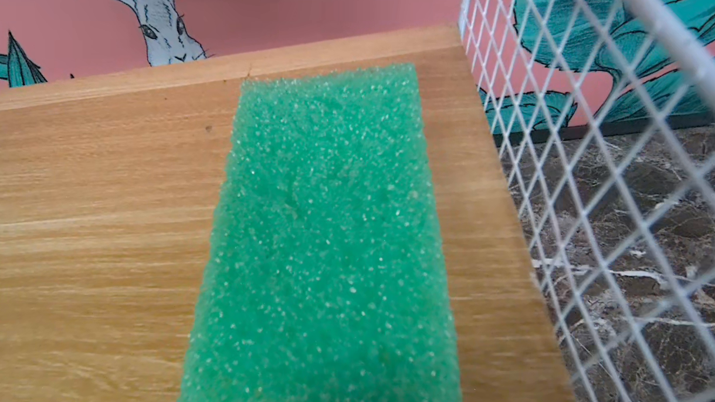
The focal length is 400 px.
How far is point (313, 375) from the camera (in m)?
0.095
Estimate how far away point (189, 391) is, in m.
0.099
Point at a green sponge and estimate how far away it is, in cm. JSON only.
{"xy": [322, 332], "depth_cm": 9.9}
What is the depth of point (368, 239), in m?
0.110
